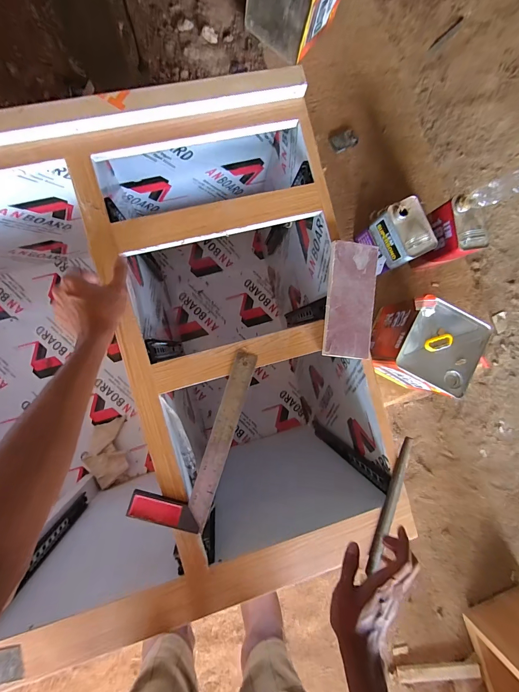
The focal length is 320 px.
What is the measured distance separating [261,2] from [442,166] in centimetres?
89.7

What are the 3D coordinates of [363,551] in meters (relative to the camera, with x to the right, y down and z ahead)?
(0.185, 0.367, 0.567)

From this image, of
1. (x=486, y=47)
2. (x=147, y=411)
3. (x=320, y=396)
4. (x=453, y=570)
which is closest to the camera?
(x=147, y=411)

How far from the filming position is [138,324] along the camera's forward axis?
0.516 m

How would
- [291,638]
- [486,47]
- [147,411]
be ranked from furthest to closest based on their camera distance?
[486,47]
[291,638]
[147,411]

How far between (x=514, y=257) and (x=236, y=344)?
4.726 feet

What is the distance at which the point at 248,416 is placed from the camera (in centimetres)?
113.5

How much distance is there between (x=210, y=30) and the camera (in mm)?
1197

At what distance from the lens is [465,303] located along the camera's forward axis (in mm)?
1243

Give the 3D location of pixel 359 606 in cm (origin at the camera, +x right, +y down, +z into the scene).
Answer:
(12.7, 33.2, 40.4)

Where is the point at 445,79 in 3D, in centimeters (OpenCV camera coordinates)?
(80.1, -114.6, 136.5)

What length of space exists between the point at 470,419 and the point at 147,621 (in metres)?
1.278

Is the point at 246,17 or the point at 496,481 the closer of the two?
the point at 246,17

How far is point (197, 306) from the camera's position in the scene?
1.109 m

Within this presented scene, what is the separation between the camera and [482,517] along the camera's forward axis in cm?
126.8

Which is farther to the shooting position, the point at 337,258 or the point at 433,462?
the point at 433,462

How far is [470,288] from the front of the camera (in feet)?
4.189

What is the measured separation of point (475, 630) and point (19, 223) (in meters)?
1.974

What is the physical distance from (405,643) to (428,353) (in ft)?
3.759

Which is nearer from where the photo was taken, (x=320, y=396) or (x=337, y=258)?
(x=337, y=258)

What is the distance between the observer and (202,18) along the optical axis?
1.215m

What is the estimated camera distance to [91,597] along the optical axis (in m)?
0.718

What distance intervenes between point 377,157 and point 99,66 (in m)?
0.982
